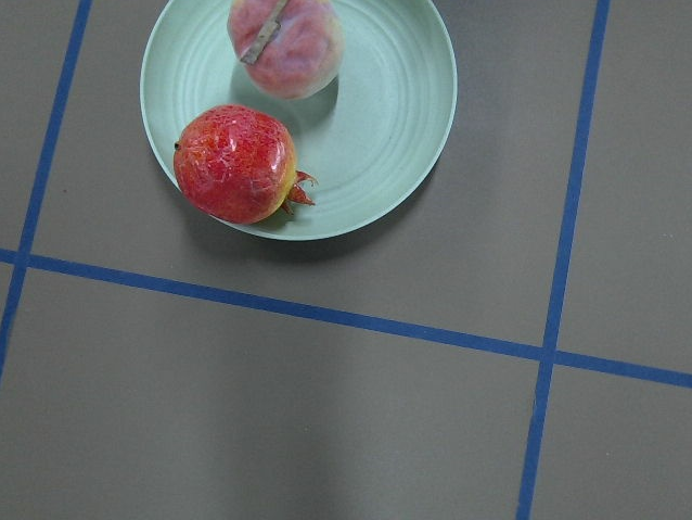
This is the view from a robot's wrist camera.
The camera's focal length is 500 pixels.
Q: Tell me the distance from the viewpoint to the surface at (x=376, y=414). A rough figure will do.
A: 0.38 m
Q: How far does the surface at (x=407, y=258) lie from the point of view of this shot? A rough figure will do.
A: 0.38 m
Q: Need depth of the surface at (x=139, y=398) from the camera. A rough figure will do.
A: 0.38 m
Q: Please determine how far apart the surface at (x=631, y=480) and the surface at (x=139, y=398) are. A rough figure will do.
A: 0.37 m
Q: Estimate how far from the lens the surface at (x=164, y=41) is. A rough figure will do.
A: 0.37 m
